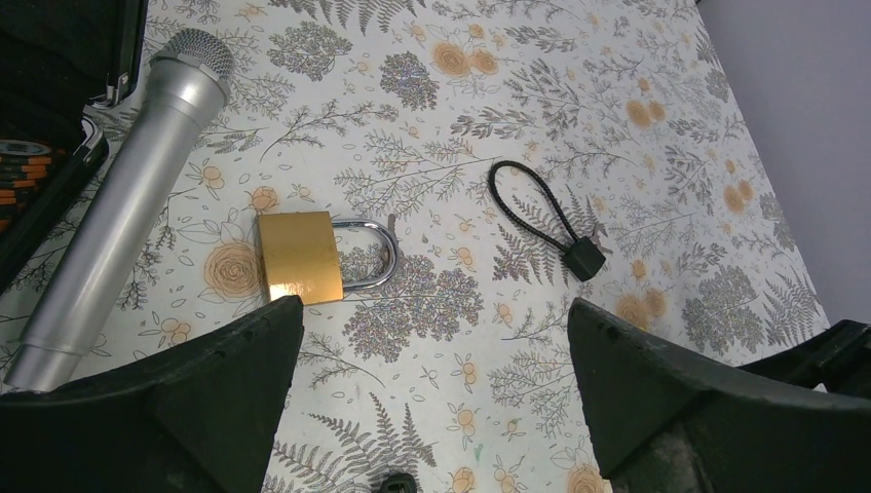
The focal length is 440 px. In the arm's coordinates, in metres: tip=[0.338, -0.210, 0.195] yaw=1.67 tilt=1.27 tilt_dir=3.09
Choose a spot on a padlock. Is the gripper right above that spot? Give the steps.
Padlock: pixel (298, 240)
Going straight down, the gripper lands at: (319, 362)
Gap right in the image ~ -0.026 m
Gap up in the image ~ 0.078 m
Image right, in the arm's axes = (cos(yaw), sin(yaw)) = (cos(1.67), sin(1.67)) = (-0.099, 0.995)
Image up, in the arm's axes = (-sin(yaw), cos(yaw)) = (-0.995, -0.099)
Move = gap right * image right + gap up * image up = -0.026 * (-0.099, 0.995) + 0.078 * (-0.995, -0.099) = (-0.075, -0.034) m
Goal = tip + move = (0.338, -0.210) + (-0.075, -0.034) = (0.263, -0.244) m
Distance to move = sqrt((-0.075)**2 + (-0.034)**2) = 0.082 m
Lined up (within 0.02 m)? 0.082 >= 0.02, so no
